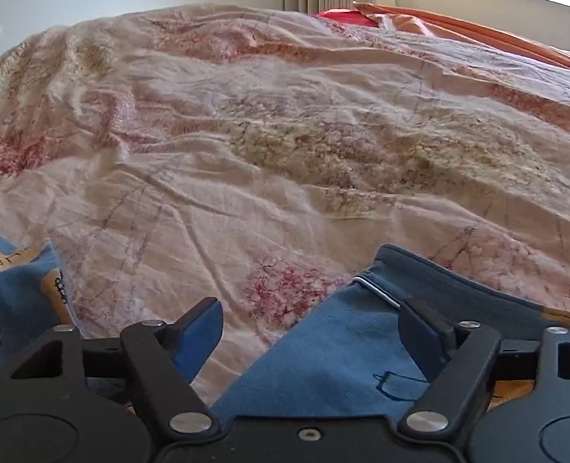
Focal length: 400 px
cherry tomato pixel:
cherry tomato not found
